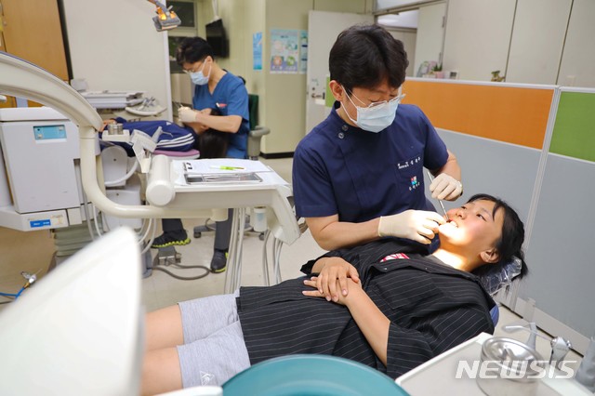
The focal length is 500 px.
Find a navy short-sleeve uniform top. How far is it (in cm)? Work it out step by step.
Pixel: (366, 167)
Edges: (294, 186), (444, 147)
Span in pixels = √((444 - 294)² + (186 - 147)²) = 155 px
Real span ≈ 47.7 cm
Distance from the camera = focal length · real span / span in pixels = 500 · 47.7 / 155 = 153.9 cm
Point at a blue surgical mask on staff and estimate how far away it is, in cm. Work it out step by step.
Pixel: (375, 113)
Edges: (349, 117), (396, 111)
Span in pixels = √((396 - 349)² + (117 - 111)²) = 47 px
Real span ≈ 14.2 cm
Distance from the camera = focal length · real span / span in pixels = 500 · 14.2 / 47 = 151.1 cm
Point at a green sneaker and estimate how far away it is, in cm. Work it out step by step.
Pixel: (170, 240)
Edges: (152, 243), (188, 237)
Span in pixels = √((188 - 152)² + (243 - 237)²) = 36 px
Real span ≈ 21.5 cm
Distance from the camera = focal length · real span / span in pixels = 500 · 21.5 / 36 = 298.6 cm
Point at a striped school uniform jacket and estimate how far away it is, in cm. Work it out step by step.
Pixel: (397, 294)
Edges: (241, 323), (492, 299)
Span in pixels = √((492 - 241)² + (323 - 299)²) = 252 px
Real span ≈ 62.6 cm
Distance from the camera = focal length · real span / span in pixels = 500 · 62.6 / 252 = 124.2 cm
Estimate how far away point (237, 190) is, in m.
1.413
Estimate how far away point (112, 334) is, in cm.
61.2
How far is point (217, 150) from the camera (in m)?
2.686
